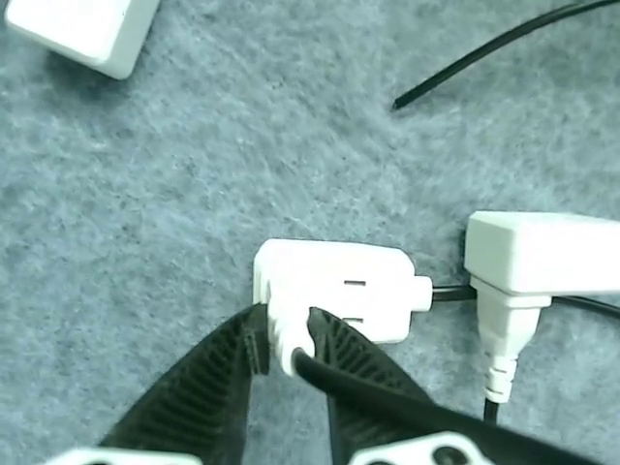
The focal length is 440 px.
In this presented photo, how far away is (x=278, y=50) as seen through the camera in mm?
165

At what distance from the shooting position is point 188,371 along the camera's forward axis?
89mm

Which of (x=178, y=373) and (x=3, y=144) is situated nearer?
(x=178, y=373)

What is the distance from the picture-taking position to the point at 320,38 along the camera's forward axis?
16.5 cm

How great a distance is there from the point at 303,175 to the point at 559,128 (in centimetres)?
10.6

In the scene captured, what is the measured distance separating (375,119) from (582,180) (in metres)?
0.092

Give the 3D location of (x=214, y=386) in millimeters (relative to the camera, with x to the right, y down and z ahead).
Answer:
(-21, 31, 88)

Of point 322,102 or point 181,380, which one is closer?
point 181,380

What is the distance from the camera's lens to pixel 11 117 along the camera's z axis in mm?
165

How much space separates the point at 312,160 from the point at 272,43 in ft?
0.151

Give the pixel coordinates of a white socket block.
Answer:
(339,287)

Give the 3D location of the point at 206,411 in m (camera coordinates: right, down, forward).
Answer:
(-0.021, 0.034, 0.083)

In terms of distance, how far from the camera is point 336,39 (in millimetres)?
166

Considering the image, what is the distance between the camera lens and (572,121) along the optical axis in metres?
0.178

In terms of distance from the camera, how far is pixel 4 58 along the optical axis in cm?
15.8

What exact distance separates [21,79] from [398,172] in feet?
0.484

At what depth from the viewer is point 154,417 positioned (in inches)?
3.15
